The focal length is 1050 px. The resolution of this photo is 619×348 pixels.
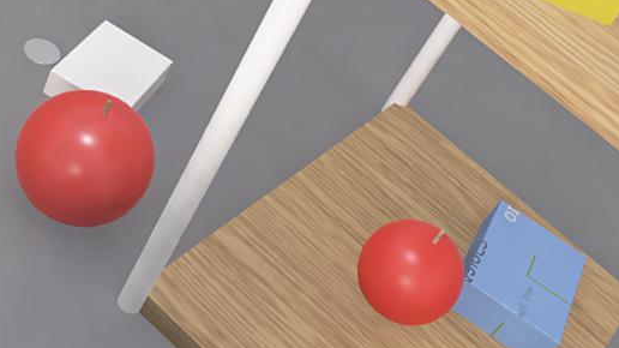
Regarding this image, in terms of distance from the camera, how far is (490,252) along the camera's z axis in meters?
0.690

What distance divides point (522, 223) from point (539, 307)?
0.072m

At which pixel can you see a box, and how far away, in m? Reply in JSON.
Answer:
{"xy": [520, 283], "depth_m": 0.682}

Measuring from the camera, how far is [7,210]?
0.598 m

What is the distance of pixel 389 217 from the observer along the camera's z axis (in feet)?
2.342

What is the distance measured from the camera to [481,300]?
66.6 centimetres

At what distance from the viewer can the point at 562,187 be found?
85.5 centimetres

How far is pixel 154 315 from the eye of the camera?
585 mm

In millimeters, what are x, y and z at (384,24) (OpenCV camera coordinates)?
(65, -129, 910)

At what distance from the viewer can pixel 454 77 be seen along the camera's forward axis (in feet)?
2.950

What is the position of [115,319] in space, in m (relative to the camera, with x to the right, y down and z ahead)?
(-0.107, 0.081, 0.581)

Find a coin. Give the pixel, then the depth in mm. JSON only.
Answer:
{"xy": [41, 52], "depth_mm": 697}

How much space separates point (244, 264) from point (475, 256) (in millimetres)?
155

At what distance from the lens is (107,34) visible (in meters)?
0.708
